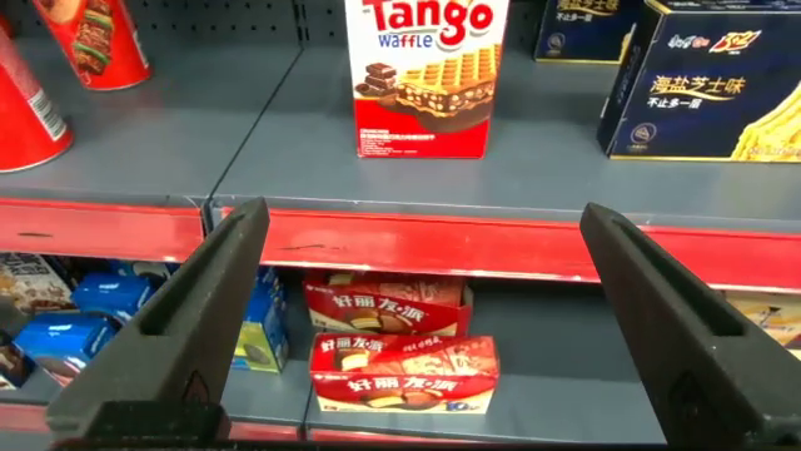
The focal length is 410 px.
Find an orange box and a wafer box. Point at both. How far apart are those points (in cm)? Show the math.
Orange box: pixel (379, 373), depth ≈ 51.6 cm
Wafer box: pixel (423, 43), depth ≈ 26.2 cm
Gap across the image ≈ 30.8 cm
Depth gap = 51.6 − 26.2 = 25.4 cm
Straight-line distance = √(gap across the image² + depth gap²) = √(30.8² + 25.4²) = 39.9 cm
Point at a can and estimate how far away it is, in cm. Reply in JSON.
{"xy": [90, 24], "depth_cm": 37.4}
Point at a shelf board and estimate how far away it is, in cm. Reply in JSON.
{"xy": [571, 399], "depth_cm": 60.5}
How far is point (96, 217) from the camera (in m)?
0.296
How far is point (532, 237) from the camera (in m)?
0.275
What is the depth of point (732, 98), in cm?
28.3
